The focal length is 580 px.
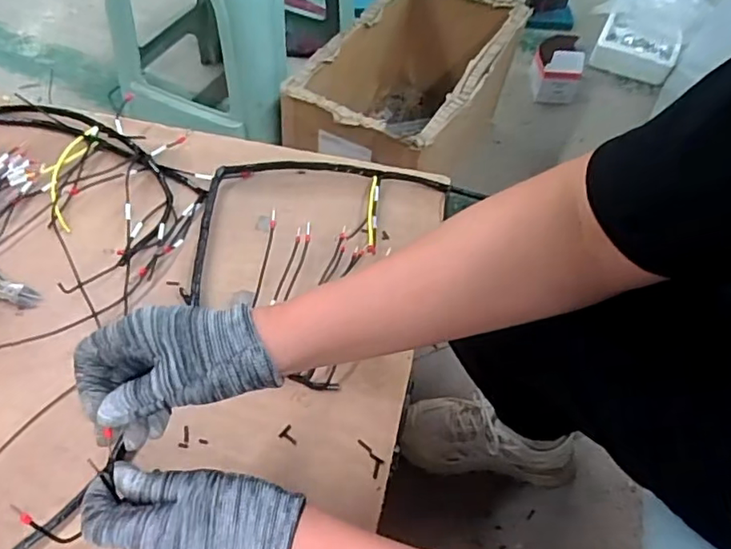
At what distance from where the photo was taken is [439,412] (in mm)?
796

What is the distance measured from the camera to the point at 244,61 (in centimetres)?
94.5

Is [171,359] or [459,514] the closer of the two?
[171,359]

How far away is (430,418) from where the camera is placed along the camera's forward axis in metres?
0.789

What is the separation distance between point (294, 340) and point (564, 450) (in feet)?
1.697

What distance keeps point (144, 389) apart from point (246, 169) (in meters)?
0.400

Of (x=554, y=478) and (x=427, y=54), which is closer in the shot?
(x=554, y=478)

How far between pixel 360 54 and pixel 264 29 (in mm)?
199

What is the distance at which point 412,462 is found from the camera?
2.580 ft

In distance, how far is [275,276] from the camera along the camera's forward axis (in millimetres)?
621

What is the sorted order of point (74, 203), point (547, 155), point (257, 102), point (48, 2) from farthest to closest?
point (48, 2)
point (547, 155)
point (257, 102)
point (74, 203)

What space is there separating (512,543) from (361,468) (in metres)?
0.368

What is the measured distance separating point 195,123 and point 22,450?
675 mm

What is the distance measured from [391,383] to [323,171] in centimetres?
28.7

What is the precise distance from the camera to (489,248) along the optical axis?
378mm

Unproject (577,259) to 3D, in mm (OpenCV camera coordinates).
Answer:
(132, -9, 376)

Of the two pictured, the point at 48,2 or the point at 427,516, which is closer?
the point at 427,516

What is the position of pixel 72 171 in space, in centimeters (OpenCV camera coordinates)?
(-36.2, -12.6, 69.8)

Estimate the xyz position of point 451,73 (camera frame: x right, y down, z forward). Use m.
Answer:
(0.171, -0.403, 1.217)

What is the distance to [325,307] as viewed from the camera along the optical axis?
0.365 meters

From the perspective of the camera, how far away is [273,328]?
356 millimetres

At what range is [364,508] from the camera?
0.479 metres

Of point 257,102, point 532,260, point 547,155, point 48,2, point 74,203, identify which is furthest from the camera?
point 48,2
